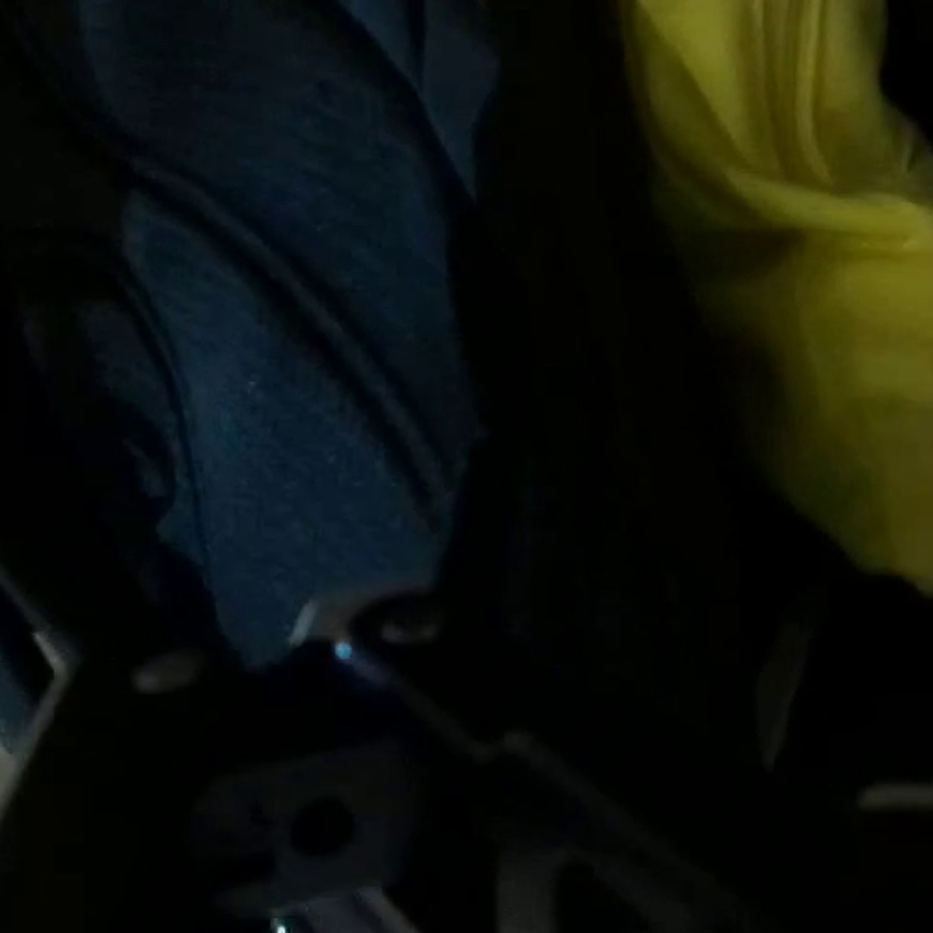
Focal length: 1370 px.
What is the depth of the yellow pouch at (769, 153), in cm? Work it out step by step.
Physical size ≈ 5.1 cm
Edge pixels: (652, 189), (901, 113)
Size in the image = √((901 − 652)² + (189 − 113)²) = 260 px
Depth = focal length × physical size / size in the image = 1370 × 5.1 / 260 = 26.9 cm
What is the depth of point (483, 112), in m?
0.24
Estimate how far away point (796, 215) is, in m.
0.24
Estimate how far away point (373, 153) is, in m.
0.28
